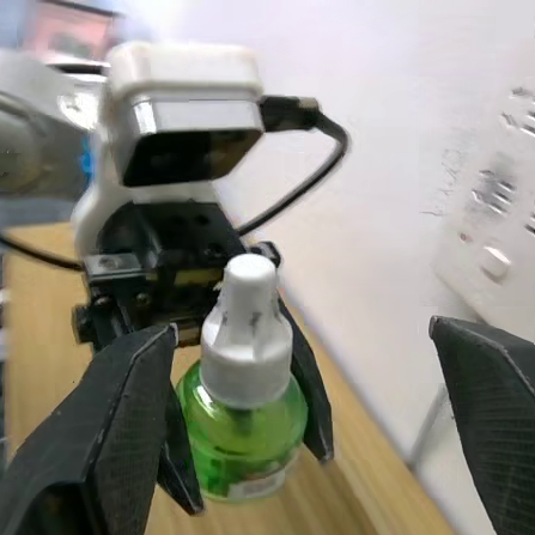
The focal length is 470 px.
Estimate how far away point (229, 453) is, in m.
0.143
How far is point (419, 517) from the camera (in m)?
0.341
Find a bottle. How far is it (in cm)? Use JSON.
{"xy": [245, 412], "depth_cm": 14.1}
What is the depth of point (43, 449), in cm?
6.2
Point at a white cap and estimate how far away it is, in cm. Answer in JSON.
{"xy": [245, 329], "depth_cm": 13.0}
